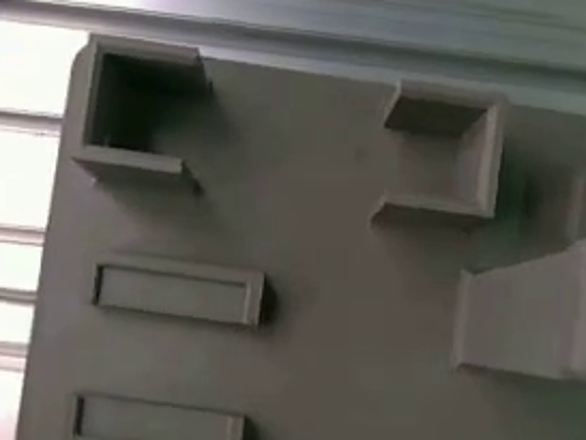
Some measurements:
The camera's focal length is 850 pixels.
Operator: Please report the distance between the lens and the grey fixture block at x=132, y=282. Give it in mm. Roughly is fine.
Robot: 274 millimetres
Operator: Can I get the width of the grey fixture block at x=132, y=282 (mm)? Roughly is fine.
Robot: 18 millimetres
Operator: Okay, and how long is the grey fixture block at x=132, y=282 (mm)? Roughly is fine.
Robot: 55 millimetres
